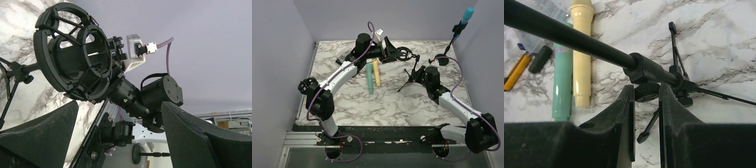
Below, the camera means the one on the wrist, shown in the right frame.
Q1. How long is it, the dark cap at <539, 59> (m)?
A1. It comes to about 0.077 metres.

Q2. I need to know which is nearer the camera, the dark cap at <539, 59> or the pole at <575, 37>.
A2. The pole is closer.

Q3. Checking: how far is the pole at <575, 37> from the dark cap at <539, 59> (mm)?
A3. 417 millimetres

